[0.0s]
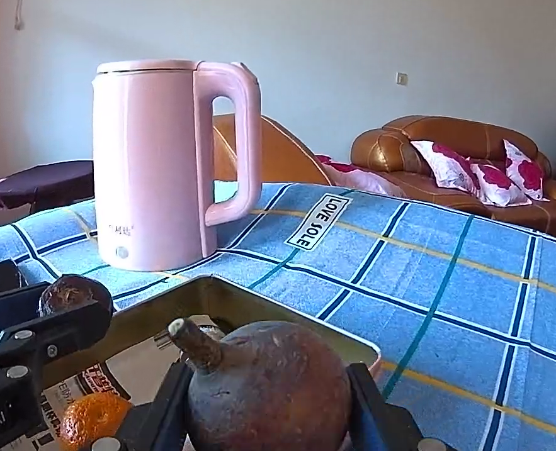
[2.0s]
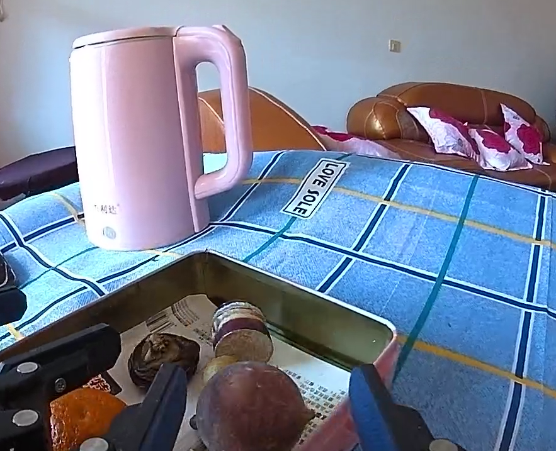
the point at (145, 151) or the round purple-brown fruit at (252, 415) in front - the round purple-brown fruit at (252, 415)
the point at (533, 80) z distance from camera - 3.02m
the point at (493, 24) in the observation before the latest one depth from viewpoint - 2.71m
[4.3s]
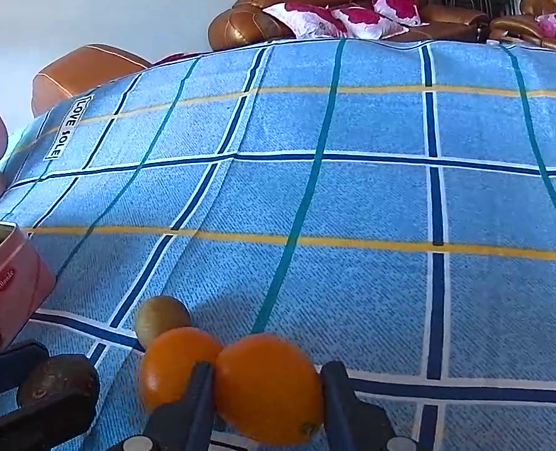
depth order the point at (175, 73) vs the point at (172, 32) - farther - the point at (172, 32)
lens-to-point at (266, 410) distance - 0.10m
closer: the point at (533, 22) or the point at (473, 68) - the point at (473, 68)
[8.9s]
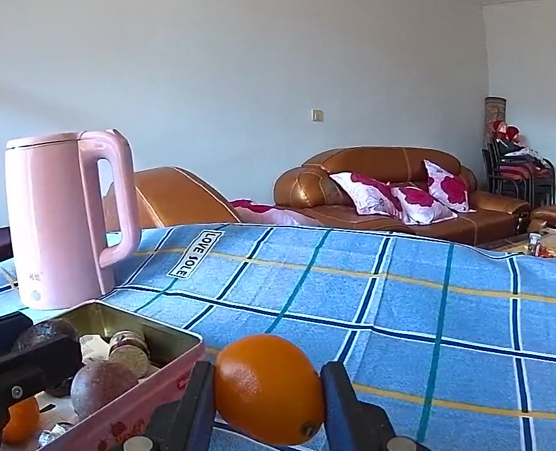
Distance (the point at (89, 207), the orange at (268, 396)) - 0.41m
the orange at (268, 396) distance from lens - 0.10m
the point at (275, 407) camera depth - 0.10m
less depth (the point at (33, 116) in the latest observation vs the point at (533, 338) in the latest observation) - the point at (533, 338) in the latest observation
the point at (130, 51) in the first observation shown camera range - 1.96m
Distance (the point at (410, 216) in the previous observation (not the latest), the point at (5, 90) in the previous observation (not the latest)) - 2.40m
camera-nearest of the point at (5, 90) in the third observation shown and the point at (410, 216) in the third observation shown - the point at (410, 216) in the third observation shown
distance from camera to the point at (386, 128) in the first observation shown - 2.56m
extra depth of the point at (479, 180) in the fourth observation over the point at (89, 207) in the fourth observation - 3.48m
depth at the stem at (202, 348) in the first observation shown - 0.09m
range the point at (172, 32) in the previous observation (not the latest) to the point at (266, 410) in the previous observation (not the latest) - 2.60m
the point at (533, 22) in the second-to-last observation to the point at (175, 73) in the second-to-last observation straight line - 3.23m
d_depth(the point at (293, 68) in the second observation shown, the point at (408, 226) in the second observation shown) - 1.98m
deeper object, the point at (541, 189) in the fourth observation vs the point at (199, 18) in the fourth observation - the point at (541, 189) in the fourth observation
